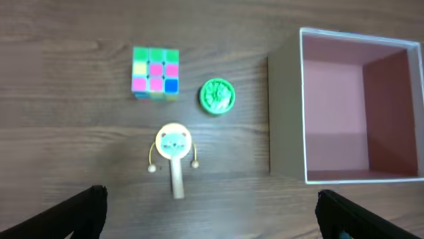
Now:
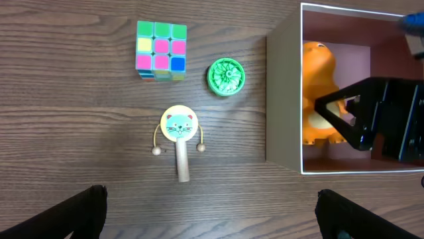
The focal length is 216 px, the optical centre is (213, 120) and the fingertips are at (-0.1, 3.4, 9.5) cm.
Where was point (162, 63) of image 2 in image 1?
[156, 85]
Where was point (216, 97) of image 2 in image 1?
[209, 115]
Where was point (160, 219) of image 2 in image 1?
[156, 236]
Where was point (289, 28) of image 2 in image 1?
[287, 49]
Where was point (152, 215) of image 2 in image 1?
[147, 233]
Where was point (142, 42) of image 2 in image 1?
[137, 66]
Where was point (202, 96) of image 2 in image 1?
[195, 115]
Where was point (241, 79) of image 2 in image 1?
[231, 98]
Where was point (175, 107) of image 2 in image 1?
[170, 126]
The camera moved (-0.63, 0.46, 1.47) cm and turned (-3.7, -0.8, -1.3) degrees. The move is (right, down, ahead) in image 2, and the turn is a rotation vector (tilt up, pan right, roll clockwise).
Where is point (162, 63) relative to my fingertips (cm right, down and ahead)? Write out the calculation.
Match in image 1: (156, 85)
Lens distortion: small
With the camera's turn undone = (156, 85) rotated by (3.7, 0.8, 1.3) degrees = (159, 69)
Parallax in y = 69 − 63 = 6 px, too small to triangulate
Estimated depth ≈ 24.6 cm
Right of the camera = (x − centre x) × depth ÷ focal length = (162 − 213) × 24.6 ÷ 216 = -5.8 cm
Down from the camera = (y − centre y) × depth ÷ focal length = (63 − 120) × 24.6 ÷ 216 = -6.5 cm
From the fingertips = (right, down, depth) − fingertips = (-5.8, -6.5, 24.6) − (-0.1, 3.4, 9.5) = (-5.7, -9.9, 15.1) cm
Is that point where the fingertips would close? no
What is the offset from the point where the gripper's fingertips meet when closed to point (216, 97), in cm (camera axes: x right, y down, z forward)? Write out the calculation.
Match in image 1: (209, 115)
Lens distortion: small
With the camera's turn undone = (209, 115) rotated by (3.7, 0.8, 1.3) degrees = (212, 101)
Parallax in x = 212 − 216 = -4 px, too small to triangulate
Estimated depth ≈ 31.5 cm
Right of the camera ≈ 0.6 cm
Down from the camera ≈ -3.3 cm
From the fingertips = (right, down, depth) − fingertips = (0.6, -3.3, 31.5) − (-0.1, 3.4, 9.5) = (0.7, -6.7, 22.0) cm
Is that point where the fingertips would close? no
